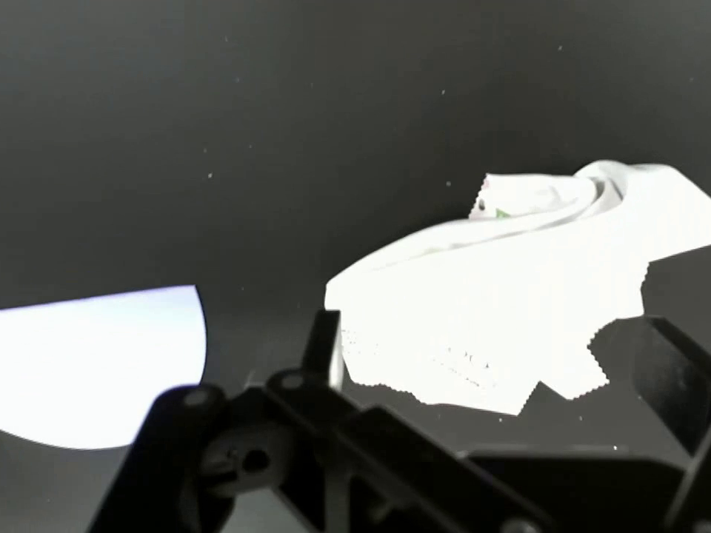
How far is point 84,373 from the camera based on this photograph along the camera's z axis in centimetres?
37.6

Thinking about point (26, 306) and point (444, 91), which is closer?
point (444, 91)

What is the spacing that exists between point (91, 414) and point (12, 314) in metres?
0.087

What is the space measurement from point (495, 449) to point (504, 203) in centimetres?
16.9

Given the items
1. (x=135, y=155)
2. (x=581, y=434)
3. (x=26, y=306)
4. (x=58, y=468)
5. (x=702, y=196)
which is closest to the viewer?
(x=702, y=196)

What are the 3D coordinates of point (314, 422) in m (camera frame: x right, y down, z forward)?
(-0.007, 0.029, 0.101)

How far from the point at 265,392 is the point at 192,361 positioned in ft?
0.830

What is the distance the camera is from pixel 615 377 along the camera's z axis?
0.970 ft

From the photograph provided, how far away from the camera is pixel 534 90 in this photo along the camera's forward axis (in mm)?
235

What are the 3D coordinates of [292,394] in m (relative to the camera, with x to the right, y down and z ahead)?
(-0.013, 0.026, 0.112)

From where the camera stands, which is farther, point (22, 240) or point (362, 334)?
point (22, 240)

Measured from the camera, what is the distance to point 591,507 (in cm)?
8.2

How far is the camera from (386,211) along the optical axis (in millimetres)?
276

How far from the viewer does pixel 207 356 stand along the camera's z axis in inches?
13.71

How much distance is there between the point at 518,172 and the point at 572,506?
0.638ft

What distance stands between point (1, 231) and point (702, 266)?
38.5cm

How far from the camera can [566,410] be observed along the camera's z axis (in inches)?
12.34

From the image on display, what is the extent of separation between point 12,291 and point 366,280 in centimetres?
23.1

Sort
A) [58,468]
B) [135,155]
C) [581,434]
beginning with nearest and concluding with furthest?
1. [135,155]
2. [581,434]
3. [58,468]

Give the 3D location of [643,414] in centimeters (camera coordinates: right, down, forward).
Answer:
(16.7, 8.5, 30.4)

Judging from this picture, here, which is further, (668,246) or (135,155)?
(135,155)

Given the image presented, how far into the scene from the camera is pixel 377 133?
0.258 meters

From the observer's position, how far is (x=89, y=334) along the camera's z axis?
14.06 inches
